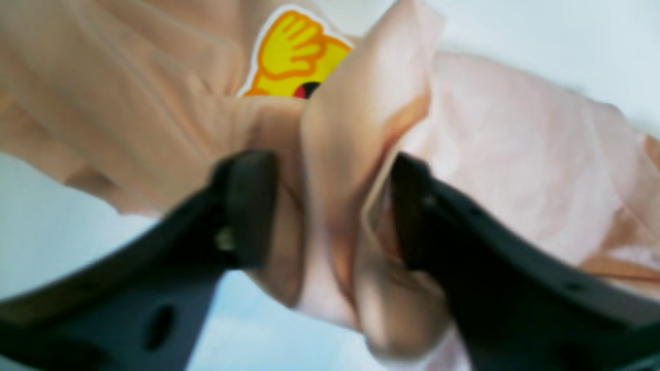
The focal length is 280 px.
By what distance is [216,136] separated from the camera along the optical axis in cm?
13.5

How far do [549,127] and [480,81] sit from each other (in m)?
0.049

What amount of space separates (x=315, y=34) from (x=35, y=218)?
0.634ft

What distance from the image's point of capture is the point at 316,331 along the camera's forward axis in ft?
0.566

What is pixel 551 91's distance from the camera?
0.162 m

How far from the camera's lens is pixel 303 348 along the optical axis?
0.174 m

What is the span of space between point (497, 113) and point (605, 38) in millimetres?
74

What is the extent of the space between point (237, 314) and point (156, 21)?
16.6 centimetres

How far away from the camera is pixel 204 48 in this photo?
137 mm

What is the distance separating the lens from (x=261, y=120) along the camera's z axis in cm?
13.3

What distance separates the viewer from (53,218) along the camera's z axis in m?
0.162

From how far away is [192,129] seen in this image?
13.7 cm

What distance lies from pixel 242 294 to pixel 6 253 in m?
0.141

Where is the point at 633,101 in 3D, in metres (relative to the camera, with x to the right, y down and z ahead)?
(0.176, -0.049, 0.161)

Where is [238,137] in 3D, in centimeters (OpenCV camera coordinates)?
(-4.4, -2.3, 13.4)

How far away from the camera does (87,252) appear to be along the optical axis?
0.163 meters

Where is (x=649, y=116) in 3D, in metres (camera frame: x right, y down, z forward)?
(0.187, -0.041, 0.161)

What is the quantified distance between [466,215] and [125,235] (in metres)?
0.170
